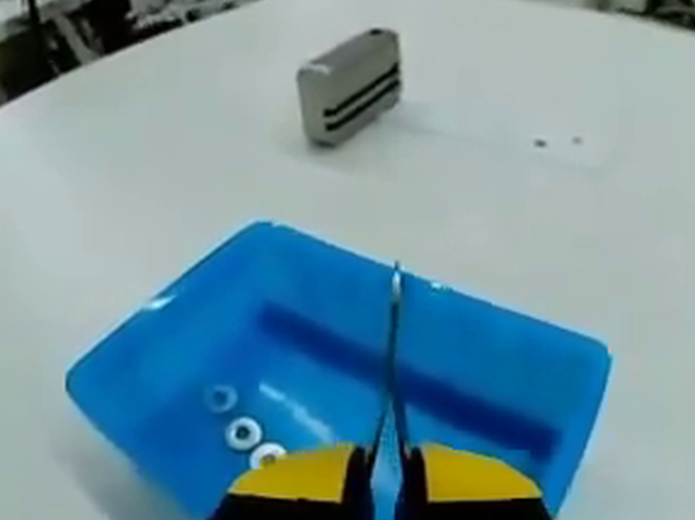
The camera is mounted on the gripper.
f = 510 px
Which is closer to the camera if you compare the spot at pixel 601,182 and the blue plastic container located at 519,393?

the blue plastic container located at 519,393

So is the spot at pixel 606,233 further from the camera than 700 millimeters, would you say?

no

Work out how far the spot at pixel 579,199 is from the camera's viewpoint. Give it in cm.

32.4 centimeters

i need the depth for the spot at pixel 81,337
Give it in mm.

261 millimeters

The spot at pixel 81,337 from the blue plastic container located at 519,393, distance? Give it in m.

0.229 meters

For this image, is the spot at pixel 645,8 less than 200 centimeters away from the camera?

no

